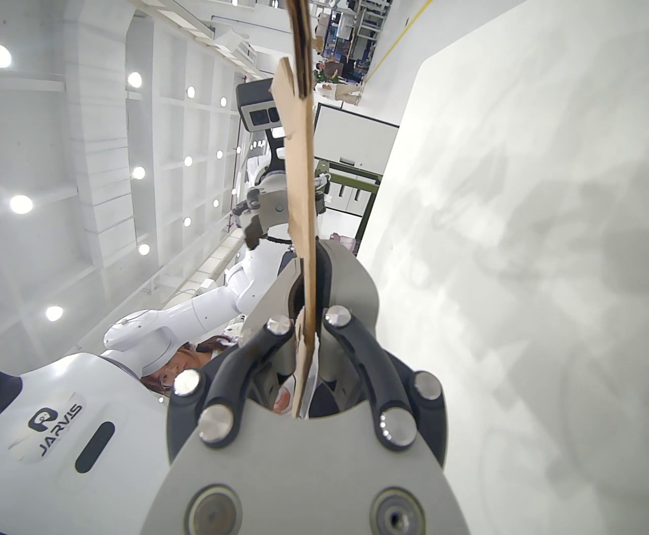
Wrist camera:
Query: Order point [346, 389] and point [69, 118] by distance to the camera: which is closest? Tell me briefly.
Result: Looks like point [346, 389].
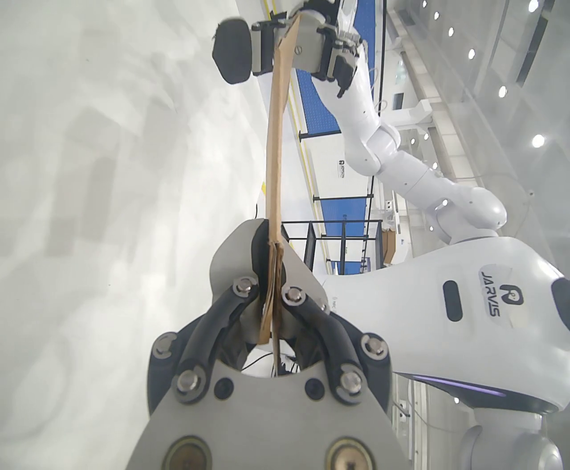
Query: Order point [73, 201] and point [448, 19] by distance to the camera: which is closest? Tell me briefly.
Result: Looks like point [73, 201].
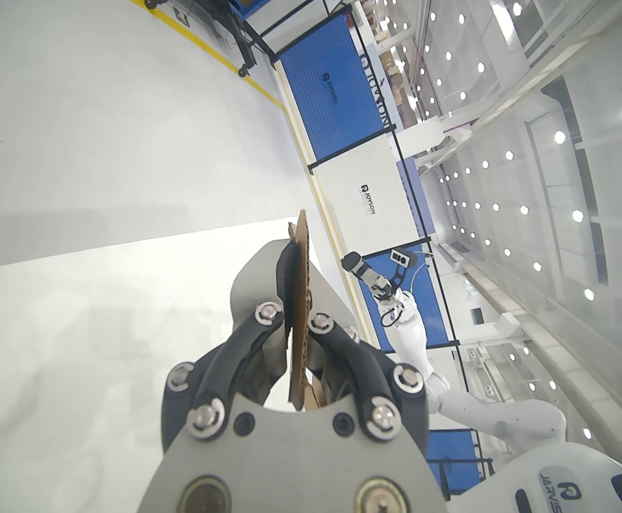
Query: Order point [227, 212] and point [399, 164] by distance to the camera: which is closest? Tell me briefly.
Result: Looks like point [227, 212].
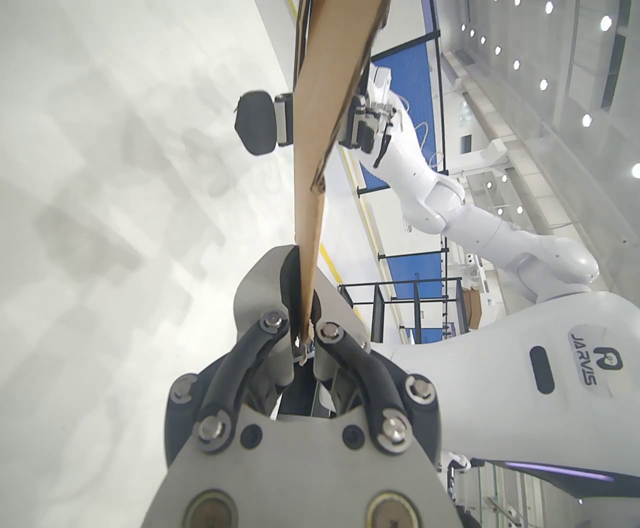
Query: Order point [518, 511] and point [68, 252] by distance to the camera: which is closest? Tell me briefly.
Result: Looks like point [68, 252].
